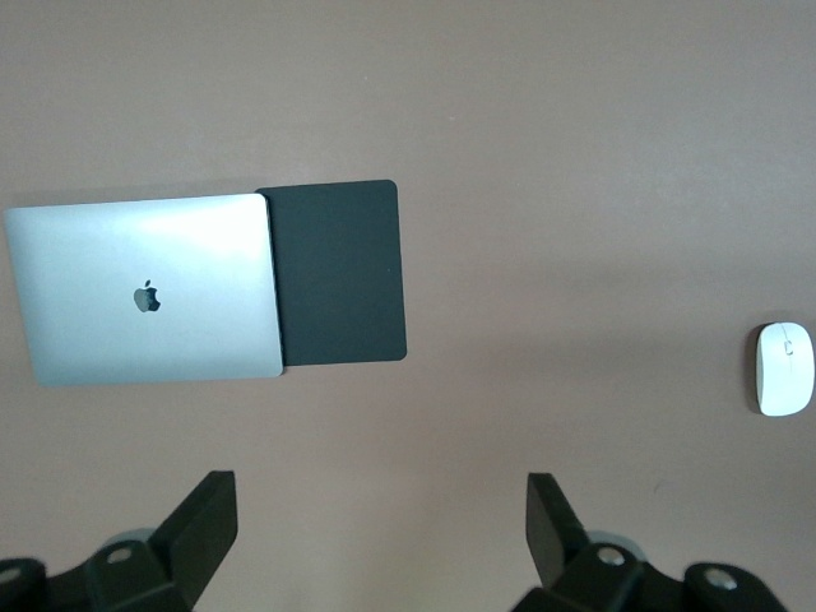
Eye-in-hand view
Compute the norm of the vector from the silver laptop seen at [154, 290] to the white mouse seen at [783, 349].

720 mm

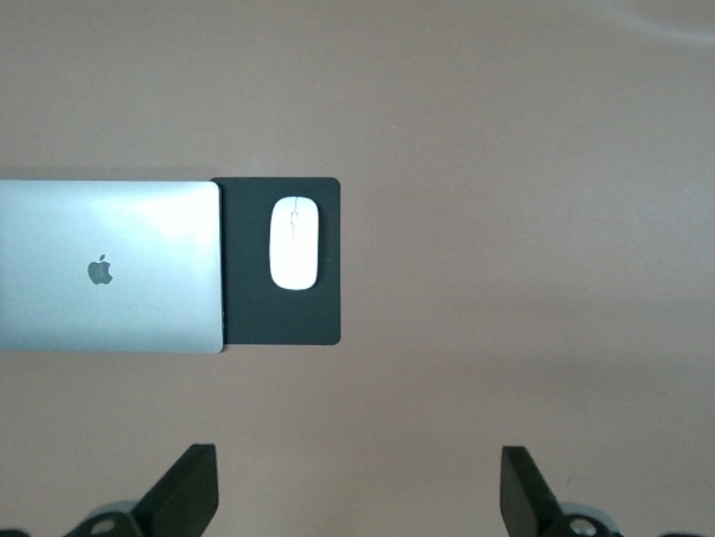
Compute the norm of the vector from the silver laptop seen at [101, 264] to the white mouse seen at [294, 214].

247 mm

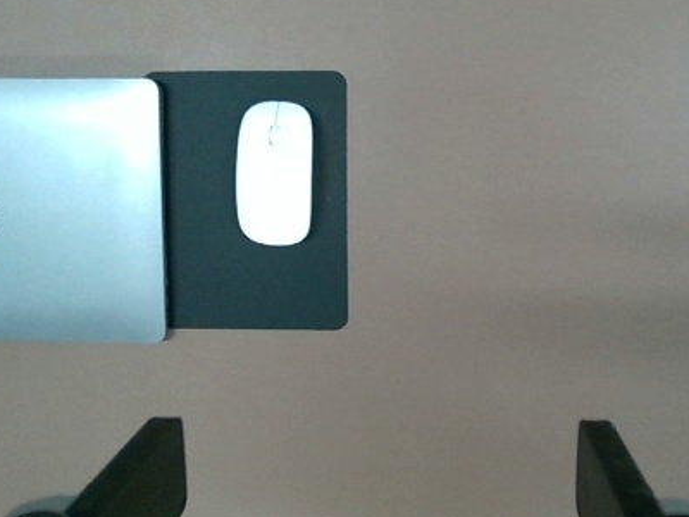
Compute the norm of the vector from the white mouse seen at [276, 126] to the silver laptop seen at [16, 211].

220 mm

